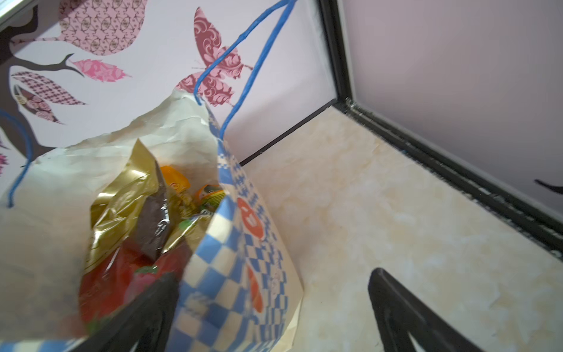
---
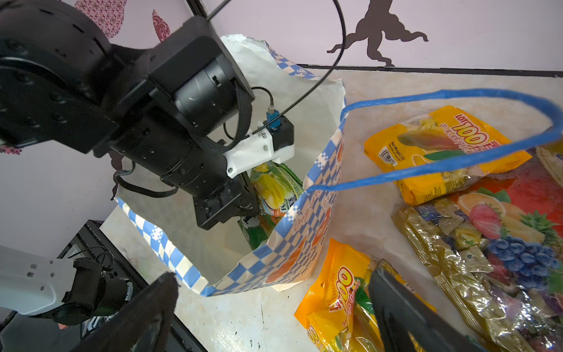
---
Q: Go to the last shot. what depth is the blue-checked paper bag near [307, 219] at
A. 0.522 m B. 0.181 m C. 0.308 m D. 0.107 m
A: B. 0.181 m
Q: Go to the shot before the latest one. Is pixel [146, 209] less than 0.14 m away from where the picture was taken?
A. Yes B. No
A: B. No
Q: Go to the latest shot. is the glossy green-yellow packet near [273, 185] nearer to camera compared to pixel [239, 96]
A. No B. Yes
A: A. No
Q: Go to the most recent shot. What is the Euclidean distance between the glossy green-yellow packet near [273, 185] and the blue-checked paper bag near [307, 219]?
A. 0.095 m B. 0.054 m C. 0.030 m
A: A. 0.095 m
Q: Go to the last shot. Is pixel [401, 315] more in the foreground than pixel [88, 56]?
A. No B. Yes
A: B. Yes
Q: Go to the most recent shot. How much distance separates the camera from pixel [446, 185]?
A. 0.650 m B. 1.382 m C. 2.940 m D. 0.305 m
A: D. 0.305 m
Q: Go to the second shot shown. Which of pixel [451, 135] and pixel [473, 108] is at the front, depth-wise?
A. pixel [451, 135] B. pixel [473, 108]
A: A. pixel [451, 135]
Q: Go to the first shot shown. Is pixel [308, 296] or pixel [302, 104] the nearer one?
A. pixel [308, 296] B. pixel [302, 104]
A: A. pixel [308, 296]
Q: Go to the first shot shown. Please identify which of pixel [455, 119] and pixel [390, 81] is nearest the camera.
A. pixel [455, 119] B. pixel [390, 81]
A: A. pixel [455, 119]
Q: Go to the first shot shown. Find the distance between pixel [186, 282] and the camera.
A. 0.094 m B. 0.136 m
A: A. 0.094 m
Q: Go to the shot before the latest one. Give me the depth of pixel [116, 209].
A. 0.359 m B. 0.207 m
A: B. 0.207 m
